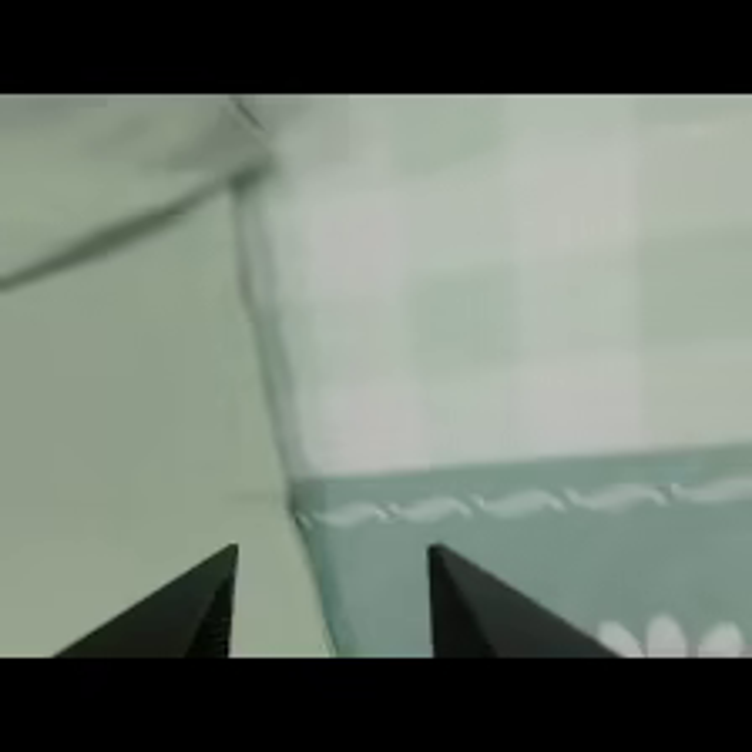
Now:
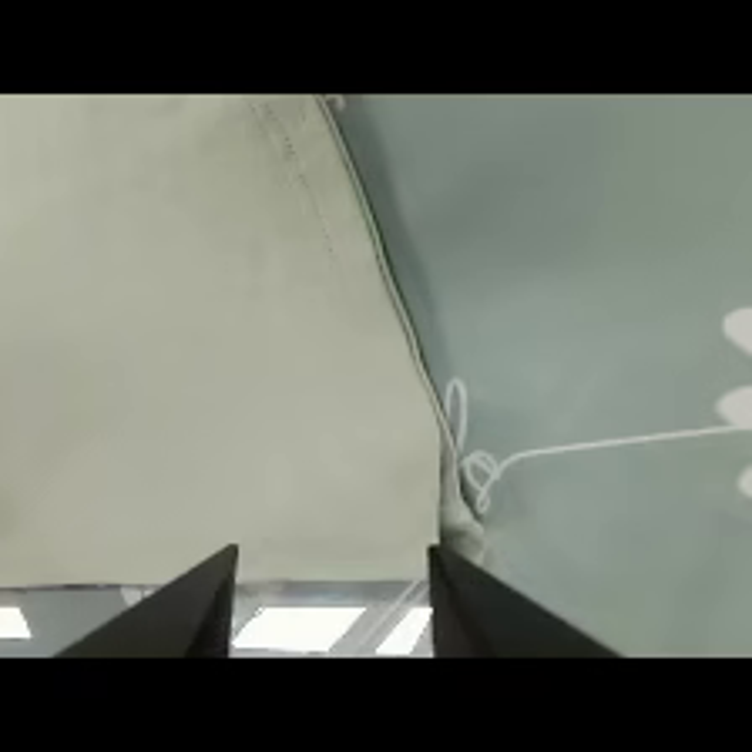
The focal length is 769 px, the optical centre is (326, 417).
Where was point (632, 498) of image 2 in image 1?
out of view
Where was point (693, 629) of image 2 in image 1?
out of view
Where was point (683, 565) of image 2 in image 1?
out of view
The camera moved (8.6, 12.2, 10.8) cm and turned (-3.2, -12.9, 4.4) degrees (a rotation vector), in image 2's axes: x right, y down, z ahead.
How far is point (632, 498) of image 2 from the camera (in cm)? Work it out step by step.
Same point in image 1: out of view, so can't triangulate
Depth ≈ 23.3 cm
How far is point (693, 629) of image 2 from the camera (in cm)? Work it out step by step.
Same point in image 1: out of view, so can't triangulate
Depth ≈ 23.7 cm
